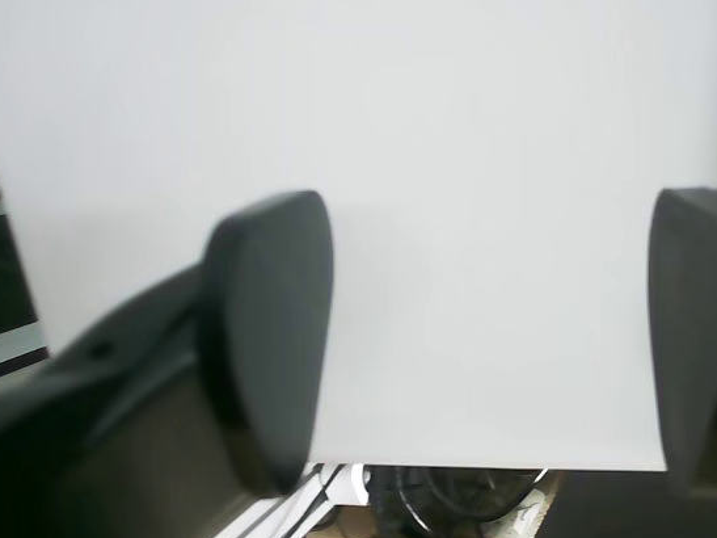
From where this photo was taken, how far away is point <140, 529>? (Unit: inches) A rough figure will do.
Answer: The camera is 3 in from point <140, 529>.
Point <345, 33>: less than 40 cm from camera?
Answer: Yes.
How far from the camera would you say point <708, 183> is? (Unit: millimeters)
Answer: Somewhere near 162 mm.
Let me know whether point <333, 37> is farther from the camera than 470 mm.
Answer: No.
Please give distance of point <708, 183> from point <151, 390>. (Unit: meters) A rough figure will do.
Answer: Estimated: 0.14 m.
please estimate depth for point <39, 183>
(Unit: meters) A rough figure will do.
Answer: Around 0.29 m.
